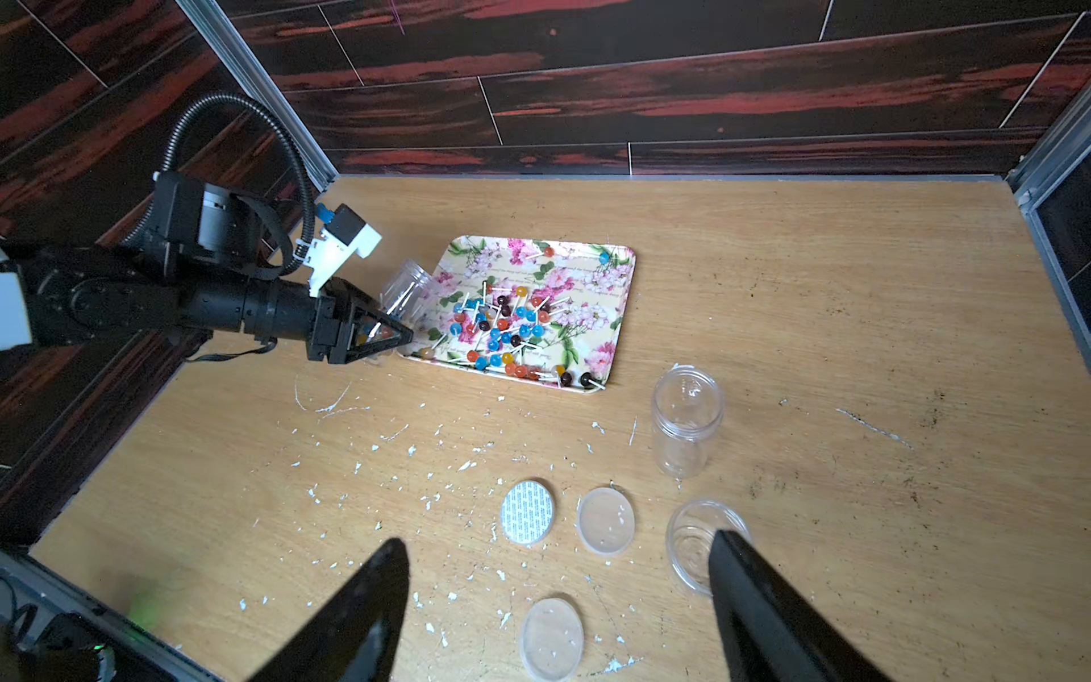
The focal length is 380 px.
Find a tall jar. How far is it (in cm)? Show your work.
Location: (687, 396)
Edges: (652, 410), (714, 433)
Apparent span = √((714 - 652)² + (433 - 410)²) = 66 px
True span ≈ 4.7 cm
Distance = focal length · true span / apparent span = 380 · 4.7 / 66 = 27.1 cm
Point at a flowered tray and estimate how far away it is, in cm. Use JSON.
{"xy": [577, 275], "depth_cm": 52.6}
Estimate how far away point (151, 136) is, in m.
0.596
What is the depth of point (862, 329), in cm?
40.5
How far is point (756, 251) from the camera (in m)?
0.486
